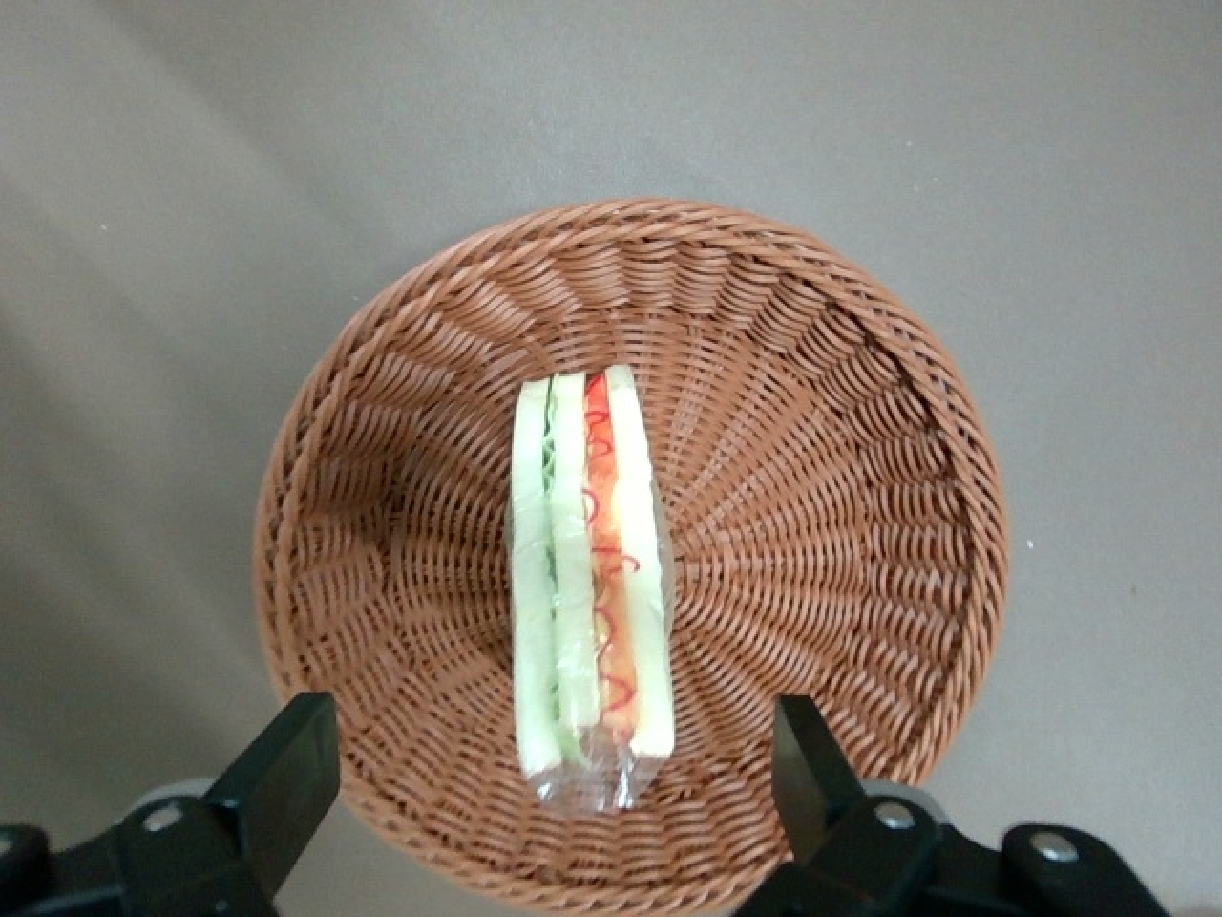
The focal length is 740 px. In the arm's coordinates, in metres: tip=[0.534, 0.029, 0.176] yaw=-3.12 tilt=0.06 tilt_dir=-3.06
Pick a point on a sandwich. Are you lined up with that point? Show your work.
Sandwich: pixel (590, 595)
Spot straight below the gripper: (561, 592)
Offset right in the picture ~ 0.010 m
Offset up in the picture ~ -0.001 m
Picture right, in the arm's axes = (cos(yaw), sin(yaw)) = (cos(-3.12), sin(-3.12)) = (-1.000, -0.022)
Picture up, in the arm's axes = (-sin(yaw), cos(yaw)) = (0.022, -1.000)
Move = offset right * picture right + offset up * picture up = 0.010 * (-1.000, -0.022) + (-0.001) * (0.022, -1.000) = (-0.010, 0.001) m
Target = tip + move = (0.534, 0.029) + (-0.010, 0.001) = (0.524, 0.030) m
Distance to move = sqrt((-0.010)**2 + 0.001**2) = 0.010 m
Lined up (within 0.02 m)? 0.010 < 0.02, so yes
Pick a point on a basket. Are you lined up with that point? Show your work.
Basket: pixel (842, 476)
Spot straight below the gripper: (561, 592)
Offset right in the picture ~ 0.125 m
Offset up in the picture ~ 0.020 m
Picture right, in the arm's axes = (cos(yaw), sin(yaw)) = (cos(-3.12), sin(-3.12)) = (-1.000, -0.022)
Picture up, in the arm's axes = (-sin(yaw), cos(yaw)) = (0.022, -1.000)
Move = offset right * picture right + offset up * picture up = 0.125 * (-1.000, -0.022) + 0.020 * (0.022, -1.000) = (-0.125, -0.023) m
Target = tip + move = (0.534, 0.029) + (-0.125, -0.023) = (0.409, 0.006) m
Distance to move = sqrt((-0.125)**2 + (-0.023)**2) = 0.127 m
Lined up (within 0.02 m)? 0.127 >= 0.02, so no
